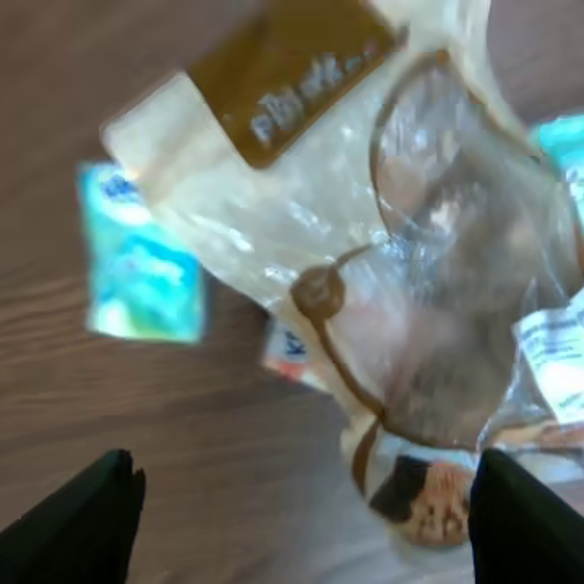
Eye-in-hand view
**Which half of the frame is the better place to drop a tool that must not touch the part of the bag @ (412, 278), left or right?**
left

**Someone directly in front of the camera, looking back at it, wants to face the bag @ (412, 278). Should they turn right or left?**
left

